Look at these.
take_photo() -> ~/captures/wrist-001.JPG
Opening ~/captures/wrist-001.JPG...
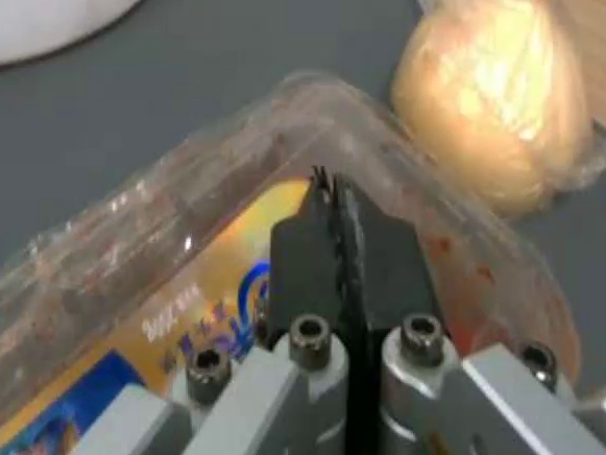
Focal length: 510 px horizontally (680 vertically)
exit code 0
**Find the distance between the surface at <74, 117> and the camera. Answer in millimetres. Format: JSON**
{"answer_mm": 205}

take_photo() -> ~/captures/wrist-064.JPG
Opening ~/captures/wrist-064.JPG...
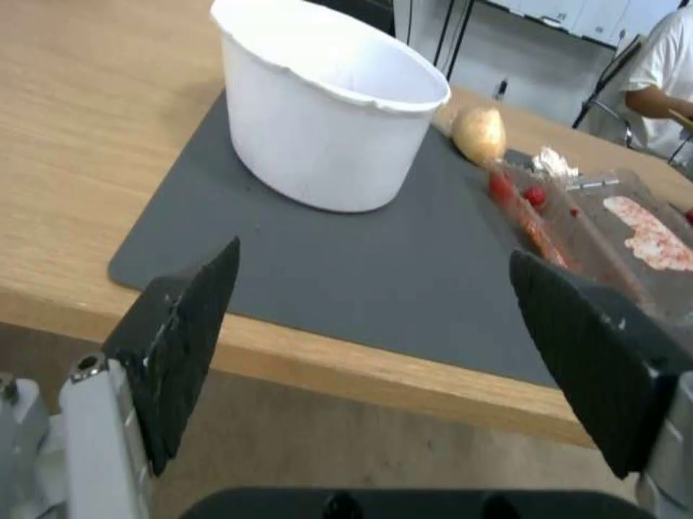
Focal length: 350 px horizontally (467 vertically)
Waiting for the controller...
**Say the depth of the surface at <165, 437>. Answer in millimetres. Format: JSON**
{"answer_mm": 83}

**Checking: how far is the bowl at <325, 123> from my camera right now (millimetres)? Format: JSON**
{"answer_mm": 265}

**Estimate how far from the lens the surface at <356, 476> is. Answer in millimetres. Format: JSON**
{"answer_mm": 992}

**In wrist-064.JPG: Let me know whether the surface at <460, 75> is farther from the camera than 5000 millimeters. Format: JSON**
{"answer": false}

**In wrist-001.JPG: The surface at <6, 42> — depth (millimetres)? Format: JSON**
{"answer_mm": 208}

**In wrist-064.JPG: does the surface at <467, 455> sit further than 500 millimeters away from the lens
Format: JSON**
{"answer": true}

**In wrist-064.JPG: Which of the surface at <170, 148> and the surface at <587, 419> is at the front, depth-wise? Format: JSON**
{"answer": "surface at <587, 419>"}

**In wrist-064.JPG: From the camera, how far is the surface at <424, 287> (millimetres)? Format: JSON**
{"answer_mm": 293}

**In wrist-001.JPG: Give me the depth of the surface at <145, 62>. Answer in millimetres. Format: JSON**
{"answer_mm": 230}

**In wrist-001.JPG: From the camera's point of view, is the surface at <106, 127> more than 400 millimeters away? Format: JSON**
{"answer": false}

